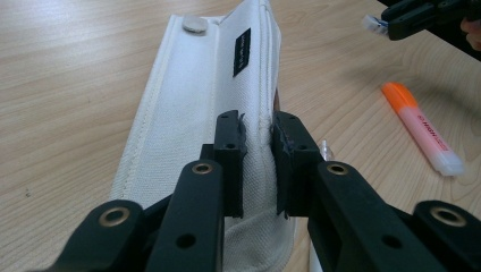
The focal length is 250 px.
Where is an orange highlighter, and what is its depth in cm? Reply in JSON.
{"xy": [446, 162], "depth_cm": 23.2}
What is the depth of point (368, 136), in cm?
24.8
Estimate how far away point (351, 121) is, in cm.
25.5
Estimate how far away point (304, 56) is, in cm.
30.8
